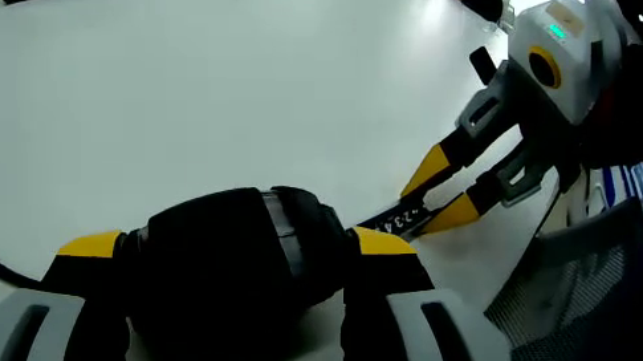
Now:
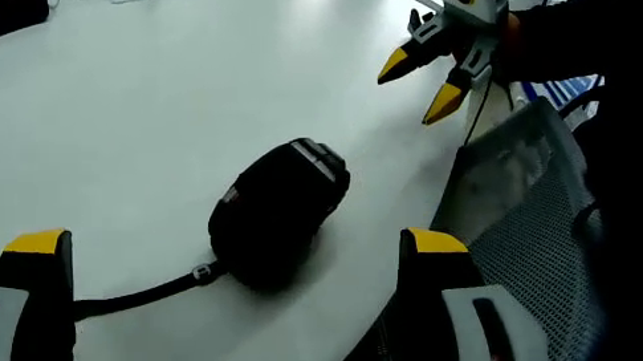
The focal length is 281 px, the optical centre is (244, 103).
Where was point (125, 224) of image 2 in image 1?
[86, 207]
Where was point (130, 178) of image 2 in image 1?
[117, 161]
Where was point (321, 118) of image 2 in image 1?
[382, 155]
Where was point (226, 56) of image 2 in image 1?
[293, 54]
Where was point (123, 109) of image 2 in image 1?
[149, 85]
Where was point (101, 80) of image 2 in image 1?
[143, 51]
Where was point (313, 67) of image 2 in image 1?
[395, 89]
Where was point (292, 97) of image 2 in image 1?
[355, 119]
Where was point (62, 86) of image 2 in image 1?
[102, 49]
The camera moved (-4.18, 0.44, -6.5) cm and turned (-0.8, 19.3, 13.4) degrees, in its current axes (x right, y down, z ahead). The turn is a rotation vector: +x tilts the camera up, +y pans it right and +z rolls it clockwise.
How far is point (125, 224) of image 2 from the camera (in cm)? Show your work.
In image 1: (86, 207)
Lens distortion: too large to triangulate
Depth ≈ 18.0 cm
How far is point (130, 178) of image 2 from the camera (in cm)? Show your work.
In image 1: (117, 161)
Lens distortion: too large to triangulate
Depth ≈ 21.2 cm
